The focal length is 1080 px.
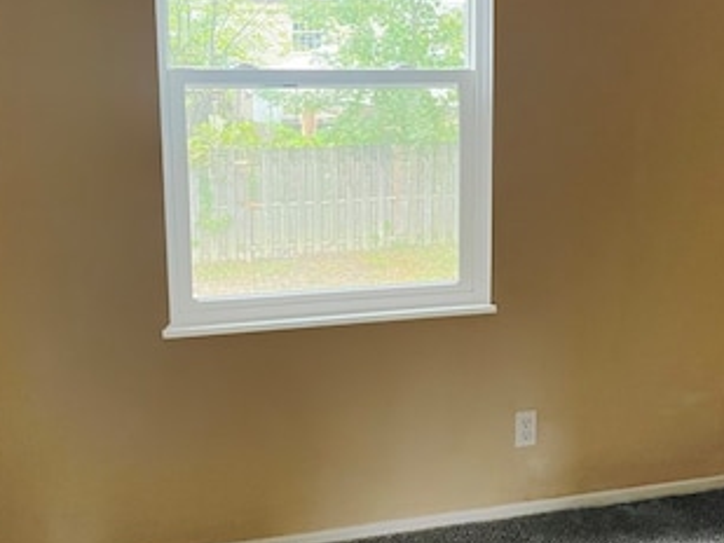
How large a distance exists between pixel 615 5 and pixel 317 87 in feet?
3.01

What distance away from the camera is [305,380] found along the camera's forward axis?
3113 millimetres

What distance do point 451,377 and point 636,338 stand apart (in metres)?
0.61

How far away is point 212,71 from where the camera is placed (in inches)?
115

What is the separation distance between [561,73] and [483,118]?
10.5 inches

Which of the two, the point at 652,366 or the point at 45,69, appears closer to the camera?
the point at 45,69

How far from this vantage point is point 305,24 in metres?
2.96

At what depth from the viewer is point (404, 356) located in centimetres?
318

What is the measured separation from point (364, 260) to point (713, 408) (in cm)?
129

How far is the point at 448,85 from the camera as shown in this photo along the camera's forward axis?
3.07 m

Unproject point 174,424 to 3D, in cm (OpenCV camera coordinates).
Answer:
(-51, 42, 306)

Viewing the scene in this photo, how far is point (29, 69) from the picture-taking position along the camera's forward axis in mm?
2794

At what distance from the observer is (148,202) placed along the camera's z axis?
9.56 ft

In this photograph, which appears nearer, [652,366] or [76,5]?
[76,5]

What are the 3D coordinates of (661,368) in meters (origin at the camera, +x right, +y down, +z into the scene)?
(0.96, 0.31, 3.38)

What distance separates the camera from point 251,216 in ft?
9.93

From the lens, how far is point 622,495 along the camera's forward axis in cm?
342

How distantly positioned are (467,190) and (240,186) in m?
0.66

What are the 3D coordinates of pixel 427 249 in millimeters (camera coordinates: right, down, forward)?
(196, -66, 3177)

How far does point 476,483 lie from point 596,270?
0.75 m
